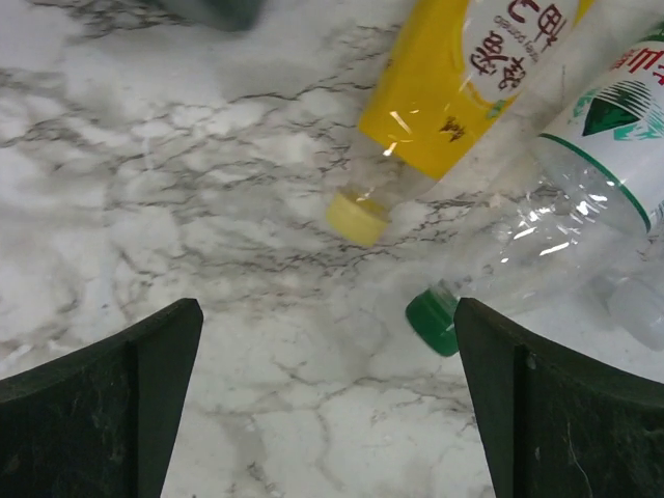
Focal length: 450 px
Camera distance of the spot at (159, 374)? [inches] I'd say 4.6 in.
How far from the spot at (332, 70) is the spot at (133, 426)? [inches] Roughly 7.7 in in a straight line.
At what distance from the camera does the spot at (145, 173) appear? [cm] 25.9 cm or so.
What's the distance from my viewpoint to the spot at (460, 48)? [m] I'd say 0.173 m.
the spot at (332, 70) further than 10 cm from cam yep
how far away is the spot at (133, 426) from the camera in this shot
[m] Close to 0.103 m.
